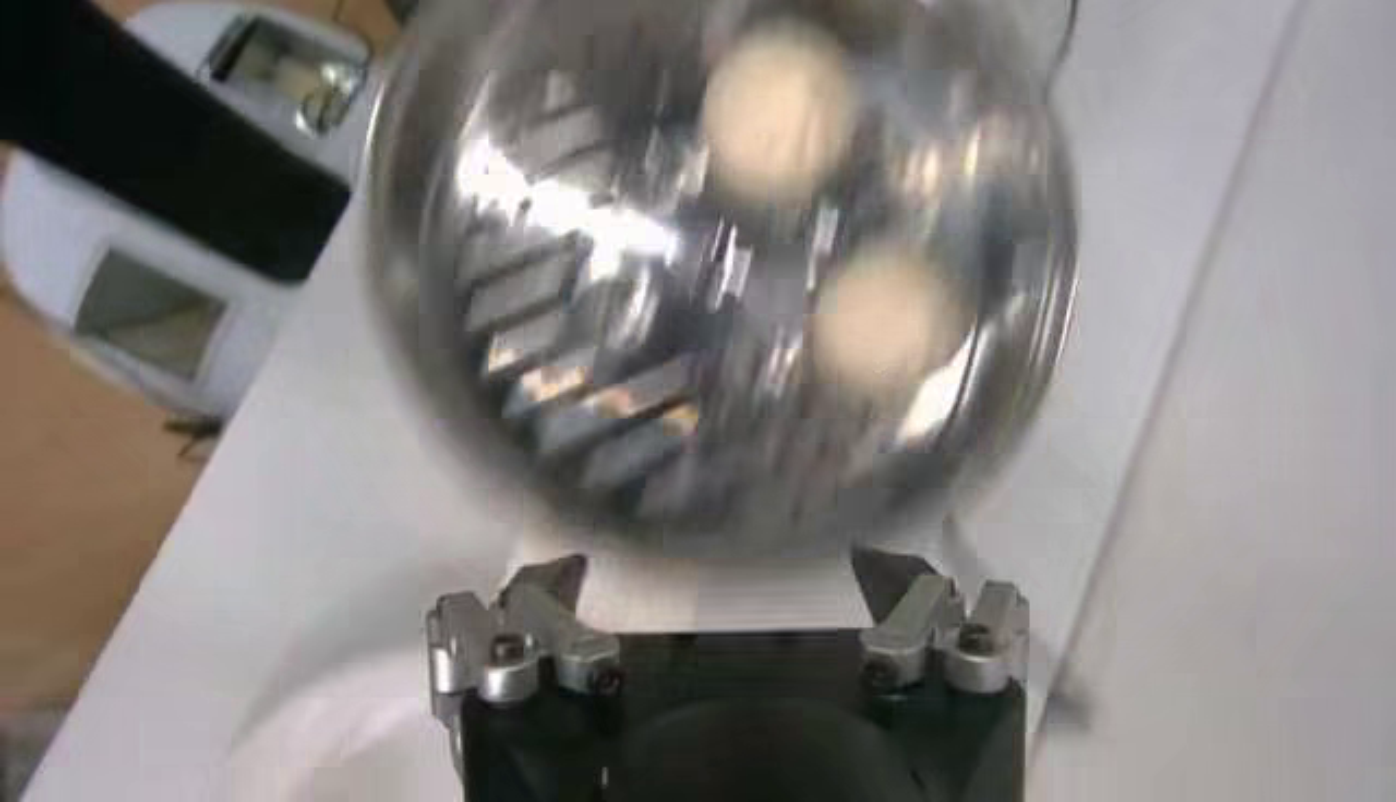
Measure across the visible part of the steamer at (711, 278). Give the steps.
Actual span ~ 28.8 cm
Edge pixels: (374, 278), (1074, 278)
Span in pixels = 1074 - 374 = 700 px
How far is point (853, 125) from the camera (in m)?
0.330
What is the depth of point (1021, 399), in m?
0.310
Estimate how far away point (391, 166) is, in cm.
28.5
